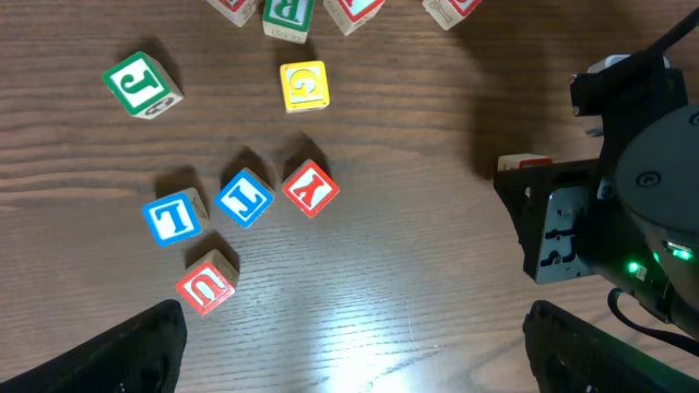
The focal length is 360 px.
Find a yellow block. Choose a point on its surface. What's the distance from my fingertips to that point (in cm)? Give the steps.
Where the fingertips would meet: at (348, 322), depth ≈ 9.5 cm
Yellow block: at (304, 81), depth ≈ 23.9 cm
Ahead = object depth - fingertip depth = 23.9 - 9.5 = 14.4 cm
Right of the fingertips ≈ -3.2 cm
Down from the fingertips ≈ -11.2 cm
Straight-line distance = √(ahead² + right² + down²) = √(14.4² + (-3.2)² + (-11.2)²) = 18.5 cm
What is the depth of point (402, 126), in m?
0.29
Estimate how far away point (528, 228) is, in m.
0.23
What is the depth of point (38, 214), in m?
0.25
